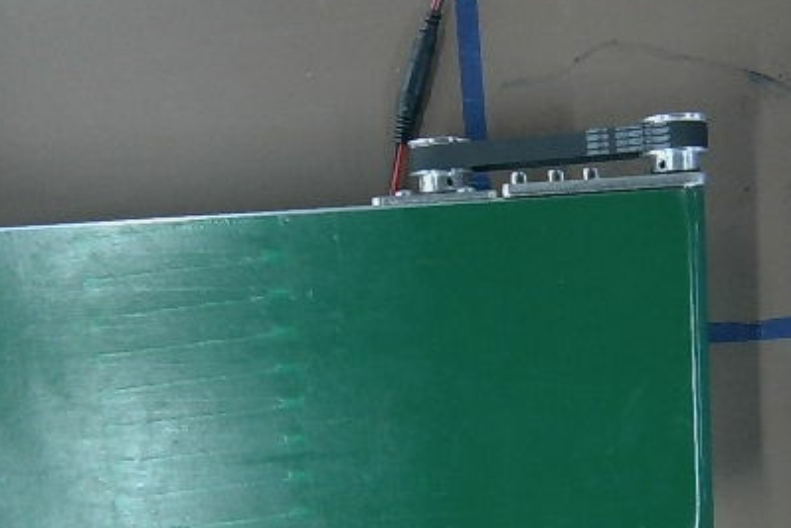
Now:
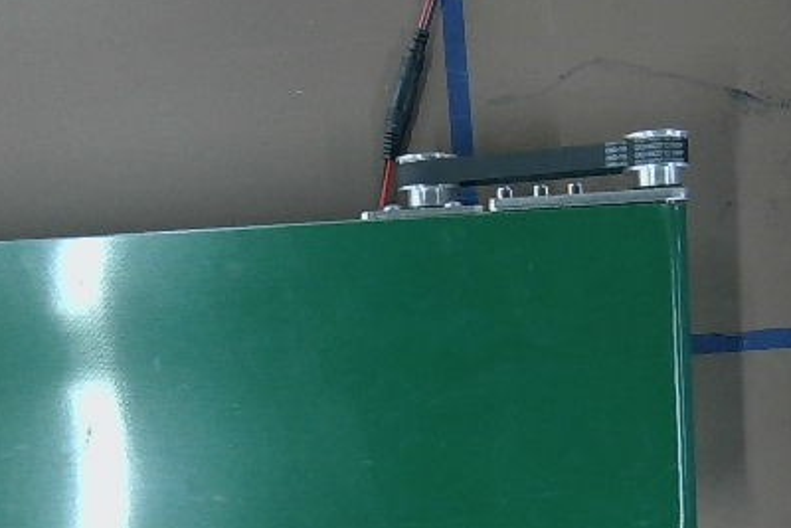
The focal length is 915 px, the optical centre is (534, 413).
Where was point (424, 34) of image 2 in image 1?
[436, 15]
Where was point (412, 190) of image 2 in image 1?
[424, 175]
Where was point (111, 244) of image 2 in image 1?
[120, 230]
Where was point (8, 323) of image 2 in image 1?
[15, 310]
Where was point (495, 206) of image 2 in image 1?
[509, 192]
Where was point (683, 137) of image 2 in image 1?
[701, 121]
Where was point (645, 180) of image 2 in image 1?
[662, 165]
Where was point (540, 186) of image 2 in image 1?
[555, 171]
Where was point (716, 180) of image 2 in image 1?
[735, 165]
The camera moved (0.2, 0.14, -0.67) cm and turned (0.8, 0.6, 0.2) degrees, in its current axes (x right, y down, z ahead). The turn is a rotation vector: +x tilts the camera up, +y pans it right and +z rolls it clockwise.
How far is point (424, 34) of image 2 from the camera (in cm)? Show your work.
Same point in image 1: (436, 15)
Lens distortion: small
Corrected for the turn = (436, 15) rotated by (-0.8, -0.6, -0.2) degrees = (426, 30)
Disparity in y = 30 - 34 = -4 px, too small to triangulate
Estimated depth: about 41.6 cm
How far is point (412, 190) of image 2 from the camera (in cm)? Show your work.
Same point in image 1: (424, 175)
Lens distortion: small
Corrected for the turn = (424, 175) rotated by (-0.8, -0.6, -0.2) degrees = (414, 189)
Disparity in x = 414 - 412 = 2 px, too small to triangulate
Estimated depth: about 39.0 cm
